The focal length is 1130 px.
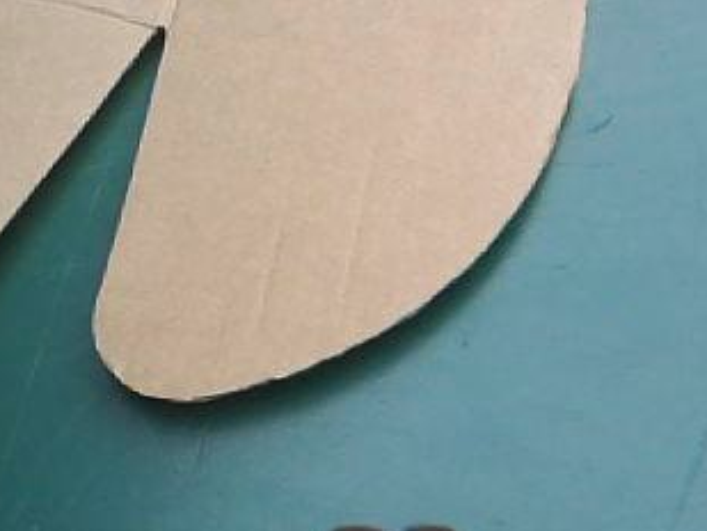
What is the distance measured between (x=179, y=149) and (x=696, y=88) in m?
0.120

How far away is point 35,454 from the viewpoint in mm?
232

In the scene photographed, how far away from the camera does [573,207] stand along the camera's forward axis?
0.250 metres

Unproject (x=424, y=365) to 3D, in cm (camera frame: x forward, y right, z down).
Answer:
(23.6, 1.5, 2.1)

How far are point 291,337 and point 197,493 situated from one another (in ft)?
0.124

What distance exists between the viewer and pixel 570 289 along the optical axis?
241mm

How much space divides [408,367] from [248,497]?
1.67 inches

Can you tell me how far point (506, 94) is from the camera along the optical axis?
26.3 centimetres

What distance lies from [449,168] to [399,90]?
24mm

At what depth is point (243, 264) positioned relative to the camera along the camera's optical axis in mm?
247

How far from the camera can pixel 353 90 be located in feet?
0.871

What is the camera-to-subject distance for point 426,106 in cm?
26.2

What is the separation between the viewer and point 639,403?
0.230m

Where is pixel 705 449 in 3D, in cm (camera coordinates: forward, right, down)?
(22.5, 7.1, 3.7)

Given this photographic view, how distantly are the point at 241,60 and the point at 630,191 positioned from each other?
0.314 ft

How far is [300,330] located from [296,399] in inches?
0.60

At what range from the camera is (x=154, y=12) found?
0.278 metres

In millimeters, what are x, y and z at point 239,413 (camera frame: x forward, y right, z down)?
(233, -24, 31)
